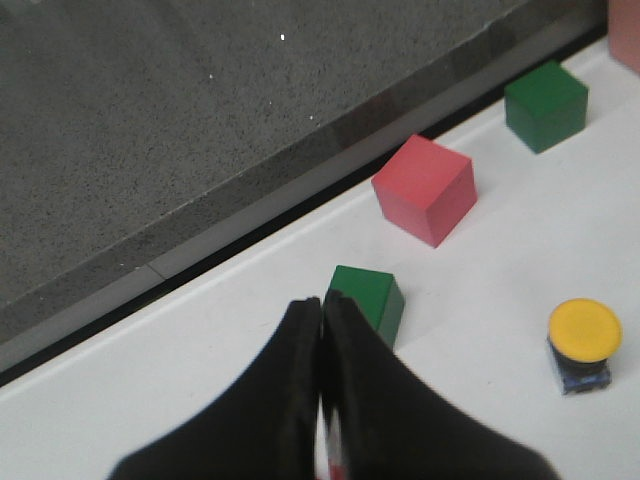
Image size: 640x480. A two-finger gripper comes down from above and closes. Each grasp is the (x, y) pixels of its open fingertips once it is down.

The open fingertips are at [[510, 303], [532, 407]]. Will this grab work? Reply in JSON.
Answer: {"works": false, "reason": "slips"}

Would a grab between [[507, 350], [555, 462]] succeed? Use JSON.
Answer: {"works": false, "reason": "misses"}

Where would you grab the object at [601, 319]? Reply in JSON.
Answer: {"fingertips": [[529, 331], [637, 361]]}

